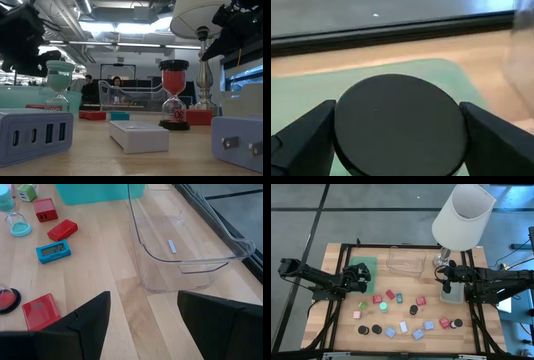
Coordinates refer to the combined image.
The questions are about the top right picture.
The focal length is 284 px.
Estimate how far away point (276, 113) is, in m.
0.205
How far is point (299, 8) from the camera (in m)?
2.197
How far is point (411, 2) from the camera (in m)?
2.314
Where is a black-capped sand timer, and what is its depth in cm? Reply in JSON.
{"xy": [399, 133], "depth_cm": 9.2}
